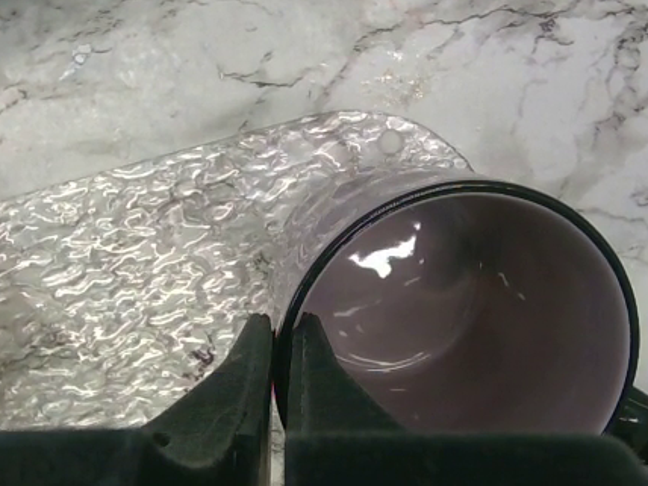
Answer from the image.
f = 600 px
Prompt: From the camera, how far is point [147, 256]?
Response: 8.9 inches

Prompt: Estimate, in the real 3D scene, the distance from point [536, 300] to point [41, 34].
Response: 7.5 inches

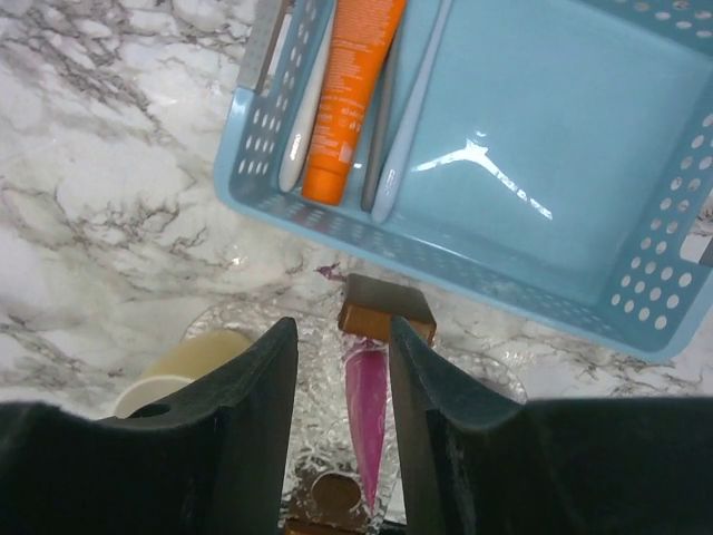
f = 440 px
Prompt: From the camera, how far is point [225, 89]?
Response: 12.2 inches

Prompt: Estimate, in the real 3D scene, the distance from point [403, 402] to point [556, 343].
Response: 11.5 inches

